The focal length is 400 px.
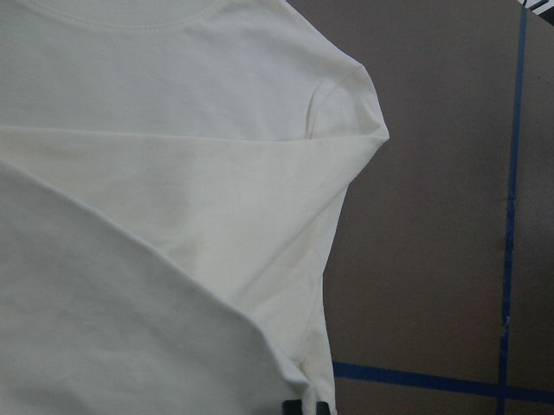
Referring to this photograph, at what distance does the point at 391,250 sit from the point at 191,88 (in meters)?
0.19

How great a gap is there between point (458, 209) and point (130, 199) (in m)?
0.27

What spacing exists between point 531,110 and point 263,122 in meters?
0.31

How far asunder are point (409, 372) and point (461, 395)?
58 mm

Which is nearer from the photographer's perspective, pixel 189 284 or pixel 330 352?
pixel 189 284

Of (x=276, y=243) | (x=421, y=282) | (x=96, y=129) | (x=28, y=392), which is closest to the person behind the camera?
(x=28, y=392)

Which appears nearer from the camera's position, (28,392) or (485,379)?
(28,392)

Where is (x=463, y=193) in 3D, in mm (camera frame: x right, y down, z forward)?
(167, -15, 362)

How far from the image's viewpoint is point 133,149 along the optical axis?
24.5 centimetres

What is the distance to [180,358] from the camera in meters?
0.20

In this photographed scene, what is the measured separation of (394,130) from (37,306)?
11.10 inches

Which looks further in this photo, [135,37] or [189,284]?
[135,37]

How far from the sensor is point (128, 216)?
23.8 cm

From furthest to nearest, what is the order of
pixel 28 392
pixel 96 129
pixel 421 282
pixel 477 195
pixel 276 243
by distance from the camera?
1. pixel 477 195
2. pixel 421 282
3. pixel 276 243
4. pixel 96 129
5. pixel 28 392

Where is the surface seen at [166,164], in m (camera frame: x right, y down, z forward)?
(-0.069, -0.028, 0.252)

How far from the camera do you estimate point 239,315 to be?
7.74 inches

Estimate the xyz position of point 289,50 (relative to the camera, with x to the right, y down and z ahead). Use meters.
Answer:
(0.009, -0.121, 0.305)

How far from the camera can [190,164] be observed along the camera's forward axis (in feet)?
0.85

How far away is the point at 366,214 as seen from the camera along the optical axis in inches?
12.33

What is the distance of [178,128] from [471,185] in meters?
0.27

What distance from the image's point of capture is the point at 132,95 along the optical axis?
0.819ft

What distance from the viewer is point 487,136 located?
387mm

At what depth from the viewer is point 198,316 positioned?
20.0 centimetres
